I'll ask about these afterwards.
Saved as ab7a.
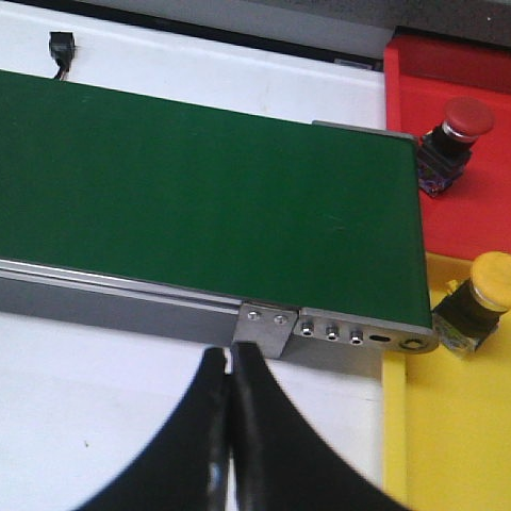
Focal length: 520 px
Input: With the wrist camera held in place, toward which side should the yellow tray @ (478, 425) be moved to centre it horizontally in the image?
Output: Left.
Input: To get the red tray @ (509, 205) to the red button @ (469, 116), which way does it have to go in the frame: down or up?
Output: Up.
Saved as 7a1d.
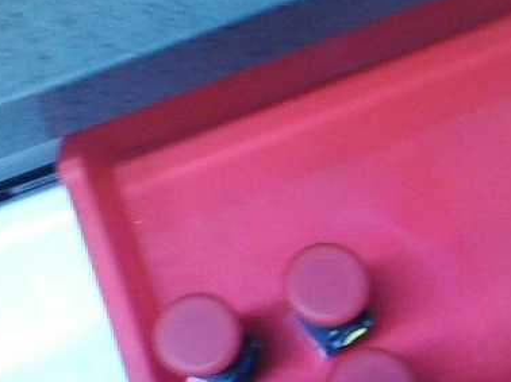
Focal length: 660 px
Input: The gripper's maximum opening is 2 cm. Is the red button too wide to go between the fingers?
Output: Yes.
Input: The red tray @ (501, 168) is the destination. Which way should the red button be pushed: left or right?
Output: Right.
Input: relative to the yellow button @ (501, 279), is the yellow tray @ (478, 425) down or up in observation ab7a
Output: Down.
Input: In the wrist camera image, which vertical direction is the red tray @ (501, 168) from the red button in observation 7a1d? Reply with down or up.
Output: Up.
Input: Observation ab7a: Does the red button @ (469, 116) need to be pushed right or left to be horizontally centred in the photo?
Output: Left.
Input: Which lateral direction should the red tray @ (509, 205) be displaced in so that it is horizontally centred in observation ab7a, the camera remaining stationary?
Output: Left.
